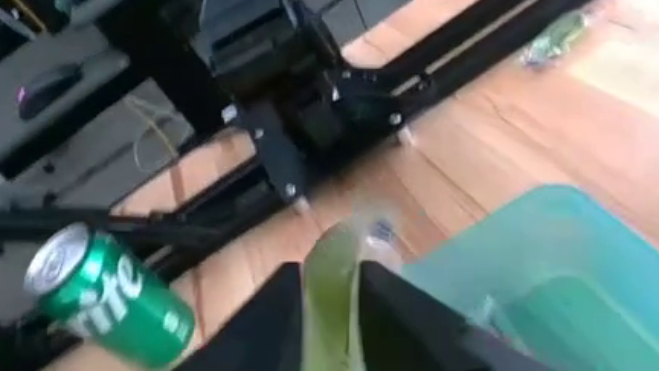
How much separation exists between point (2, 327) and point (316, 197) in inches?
12.27

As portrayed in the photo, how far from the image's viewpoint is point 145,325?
34.5cm

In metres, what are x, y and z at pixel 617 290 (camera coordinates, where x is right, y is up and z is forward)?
(0.148, -0.055, 0.267)

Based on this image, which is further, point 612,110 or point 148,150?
point 148,150

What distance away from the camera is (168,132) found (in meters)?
2.683

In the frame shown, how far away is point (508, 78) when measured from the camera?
429mm

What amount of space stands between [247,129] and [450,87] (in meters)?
0.207

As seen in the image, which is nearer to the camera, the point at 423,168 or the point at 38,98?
the point at 423,168

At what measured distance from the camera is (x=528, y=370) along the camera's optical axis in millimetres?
62

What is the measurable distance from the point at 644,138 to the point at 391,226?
173 mm

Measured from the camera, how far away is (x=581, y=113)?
0.370 metres

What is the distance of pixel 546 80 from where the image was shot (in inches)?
16.09

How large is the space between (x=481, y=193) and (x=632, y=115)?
0.362ft

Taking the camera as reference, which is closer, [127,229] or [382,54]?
[127,229]

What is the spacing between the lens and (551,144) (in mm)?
363

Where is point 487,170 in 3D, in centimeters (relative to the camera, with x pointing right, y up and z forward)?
(11.4, 1.1, 37.3)

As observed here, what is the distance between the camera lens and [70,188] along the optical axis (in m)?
2.813

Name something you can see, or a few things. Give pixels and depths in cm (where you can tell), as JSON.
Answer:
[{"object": "small pale-green wrapped candy", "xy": [333, 306], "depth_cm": 11.6}, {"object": "wrapper", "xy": [379, 237]}, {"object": "teal bin", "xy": [562, 281], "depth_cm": 29.2}]
